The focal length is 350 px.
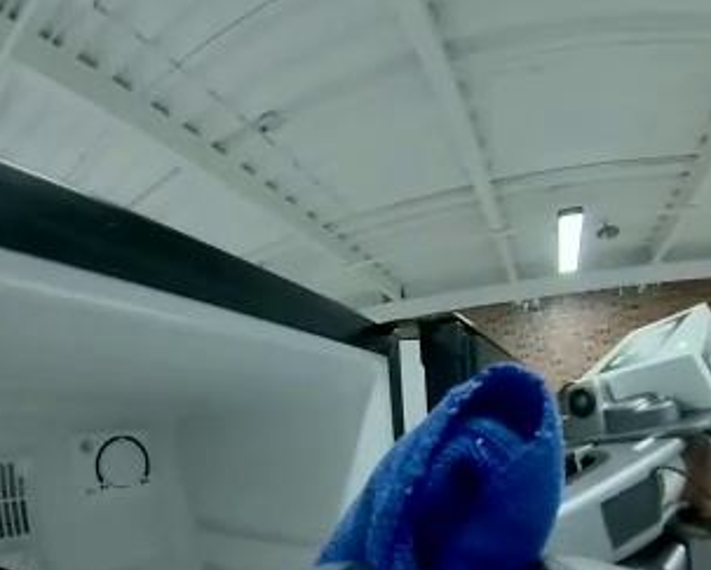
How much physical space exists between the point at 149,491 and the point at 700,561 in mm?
378

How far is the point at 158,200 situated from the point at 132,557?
3.129 m

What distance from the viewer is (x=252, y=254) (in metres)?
3.788

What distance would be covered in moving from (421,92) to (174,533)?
2.224 metres

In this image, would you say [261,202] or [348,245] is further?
[348,245]

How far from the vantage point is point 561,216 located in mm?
2296

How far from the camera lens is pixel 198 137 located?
2.309 metres

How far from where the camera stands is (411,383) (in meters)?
0.214

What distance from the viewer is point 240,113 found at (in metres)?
2.167

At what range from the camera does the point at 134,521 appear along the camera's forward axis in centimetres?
23.2

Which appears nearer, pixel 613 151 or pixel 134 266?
pixel 134 266

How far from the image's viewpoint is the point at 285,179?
2767mm

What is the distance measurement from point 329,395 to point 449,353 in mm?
80

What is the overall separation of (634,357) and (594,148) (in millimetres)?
2671

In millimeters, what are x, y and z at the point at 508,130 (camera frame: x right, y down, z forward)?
(910, -1034, 2142)

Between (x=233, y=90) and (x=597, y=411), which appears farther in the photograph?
(x=233, y=90)

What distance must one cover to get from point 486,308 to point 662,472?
403.0 cm

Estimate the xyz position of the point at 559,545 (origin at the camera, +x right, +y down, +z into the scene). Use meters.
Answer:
(0.061, 0.079, 0.077)

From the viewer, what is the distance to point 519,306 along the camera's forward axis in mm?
3697

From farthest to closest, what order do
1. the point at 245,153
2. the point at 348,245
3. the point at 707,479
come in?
the point at 348,245, the point at 245,153, the point at 707,479

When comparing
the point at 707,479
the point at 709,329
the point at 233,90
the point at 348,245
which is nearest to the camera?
the point at 707,479

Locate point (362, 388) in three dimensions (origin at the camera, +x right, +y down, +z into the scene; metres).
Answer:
(0.003, 0.062, 0.211)

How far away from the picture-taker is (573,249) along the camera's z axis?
272.1 cm
